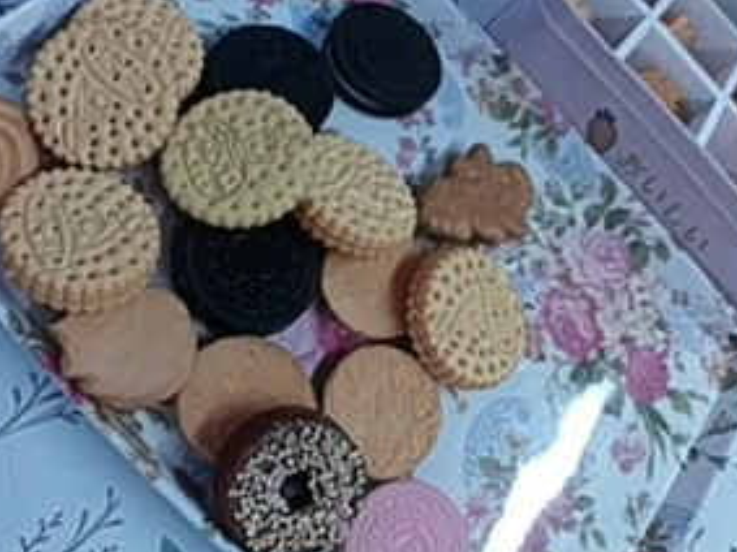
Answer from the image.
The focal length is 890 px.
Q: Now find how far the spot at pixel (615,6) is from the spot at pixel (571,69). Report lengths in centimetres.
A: About 4.3 centimetres
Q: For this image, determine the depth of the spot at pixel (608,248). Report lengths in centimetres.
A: About 35.3 centimetres
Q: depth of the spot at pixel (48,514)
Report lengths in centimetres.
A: About 23.6 centimetres
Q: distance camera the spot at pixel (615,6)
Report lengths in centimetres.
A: About 34.5 centimetres
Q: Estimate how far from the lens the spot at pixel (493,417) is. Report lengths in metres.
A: About 0.304 metres
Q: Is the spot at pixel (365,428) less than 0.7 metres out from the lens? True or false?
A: True
